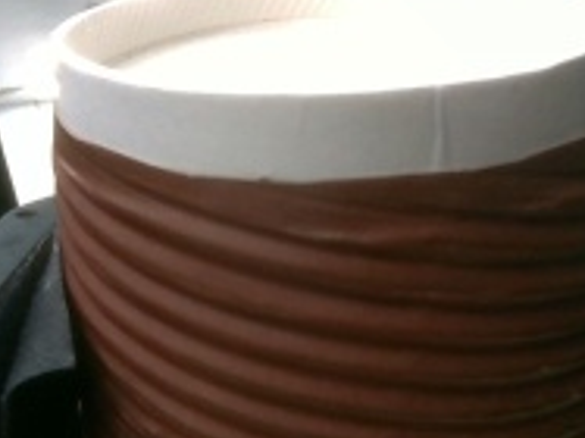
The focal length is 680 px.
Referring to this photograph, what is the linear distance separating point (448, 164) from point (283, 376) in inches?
0.95

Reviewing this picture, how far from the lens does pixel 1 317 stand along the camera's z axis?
71mm

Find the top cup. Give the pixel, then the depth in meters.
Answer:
(339, 280), 0.060 meters

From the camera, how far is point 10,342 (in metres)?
0.07

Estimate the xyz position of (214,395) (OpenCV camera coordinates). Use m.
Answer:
(-0.007, 0.017, 0.065)

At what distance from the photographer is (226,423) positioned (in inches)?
2.57

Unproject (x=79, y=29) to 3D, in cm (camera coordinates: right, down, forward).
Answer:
(-2.7, -2.4, 8.3)

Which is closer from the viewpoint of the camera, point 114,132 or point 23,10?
point 114,132

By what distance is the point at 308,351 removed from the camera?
0.203 ft

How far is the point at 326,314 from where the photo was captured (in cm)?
6.1

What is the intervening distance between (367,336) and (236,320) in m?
0.01

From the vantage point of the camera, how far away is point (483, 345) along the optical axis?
0.211 feet

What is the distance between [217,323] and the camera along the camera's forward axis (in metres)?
0.06

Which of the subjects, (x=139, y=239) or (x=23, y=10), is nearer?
(x=139, y=239)

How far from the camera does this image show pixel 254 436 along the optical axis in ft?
0.21

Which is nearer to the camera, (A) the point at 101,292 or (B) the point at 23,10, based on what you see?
(A) the point at 101,292
